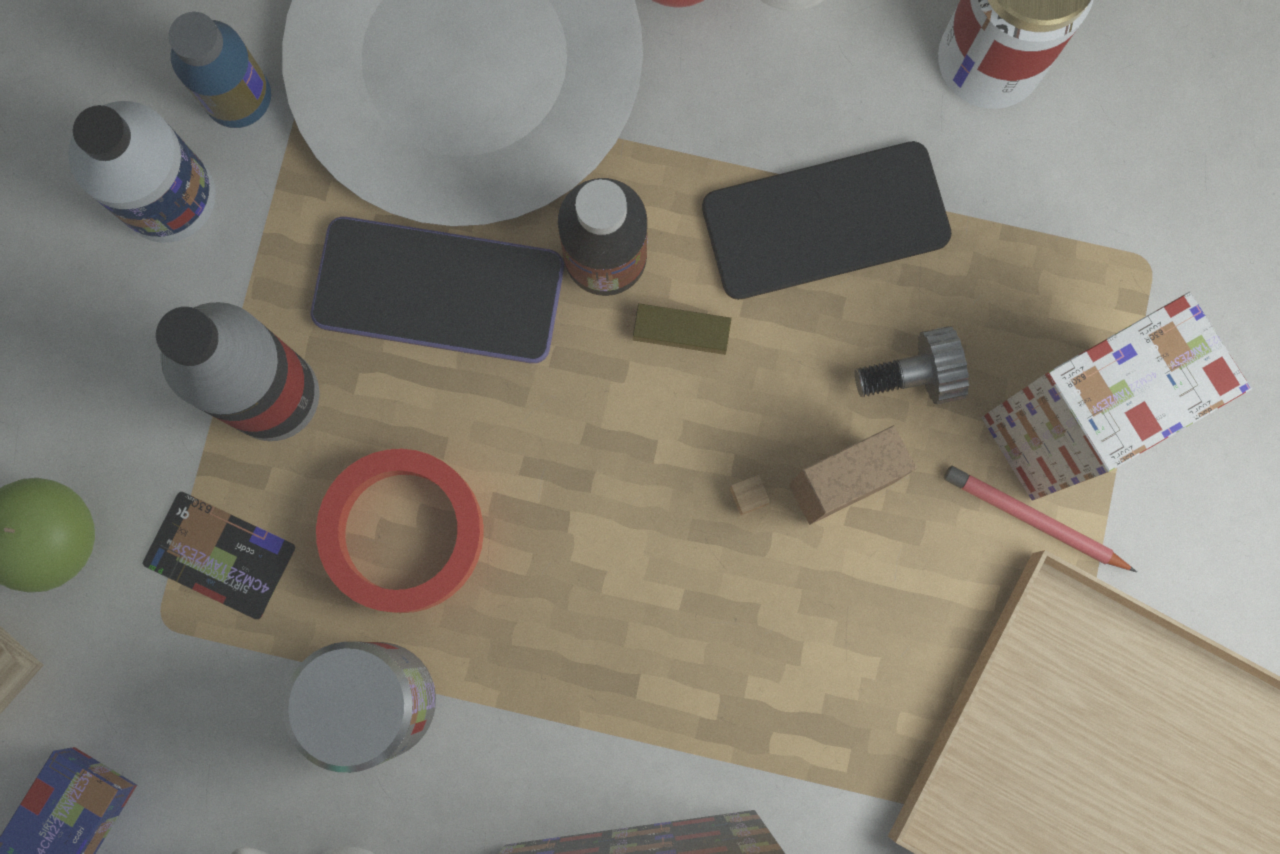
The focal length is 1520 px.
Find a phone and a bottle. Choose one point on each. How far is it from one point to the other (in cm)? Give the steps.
Phone: pixel (437, 289), depth ≈ 100.7 cm
Bottle: pixel (603, 236), depth ≈ 91.5 cm
Gap in the image plane ≈ 11.4 cm
Depth gap = 100.7 − 91.5 = 9.2 cm
Distance = √(gap in the image plane² + depth gap²) = √(11.4² + 9.2²) = 14.6 cm
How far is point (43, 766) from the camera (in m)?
0.934
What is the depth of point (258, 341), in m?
0.862
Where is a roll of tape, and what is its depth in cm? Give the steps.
Pixel: (344, 503)
Edge pixels: (316, 531), (483, 531)
Size in pixels = 483 − 316 = 167 px
Actual size ≈ 10.6 cm
Distance = focal length × actual size ÷ size in pixels = 1520 × 10.6 ÷ 167 = 96.5 cm
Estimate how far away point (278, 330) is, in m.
1.011
